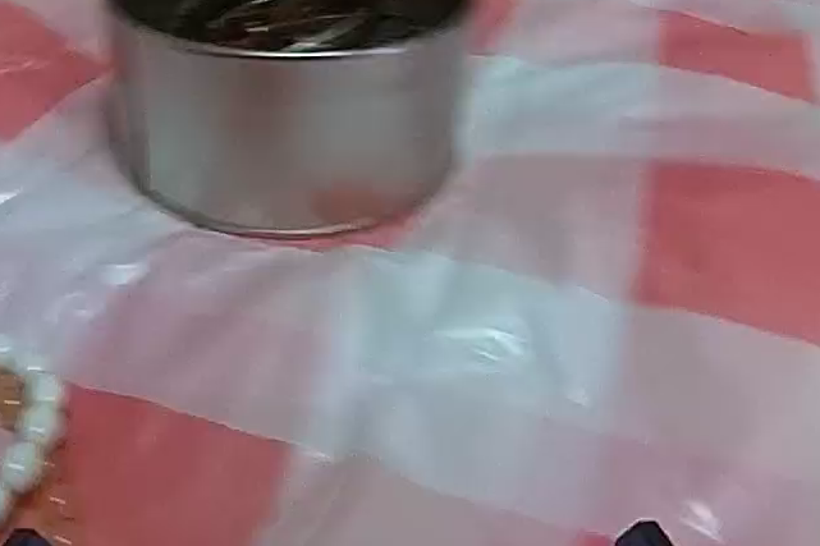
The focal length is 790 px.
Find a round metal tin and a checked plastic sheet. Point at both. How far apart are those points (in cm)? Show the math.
Round metal tin: at (288, 77), depth ~ 16.4 cm
Checked plastic sheet: at (715, 242), depth ~ 17.3 cm
Gap across the image ~ 10.7 cm
Depth gap = 17.3 - 16.4 = 0.9 cm
Straight-line distance = sqrt(gap across the image**2 + depth gap**2) = sqrt(10.7**2 + 0.9**2) = 10.7 cm
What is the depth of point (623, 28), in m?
0.25
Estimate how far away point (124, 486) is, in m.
0.14
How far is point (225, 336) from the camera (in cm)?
16.6
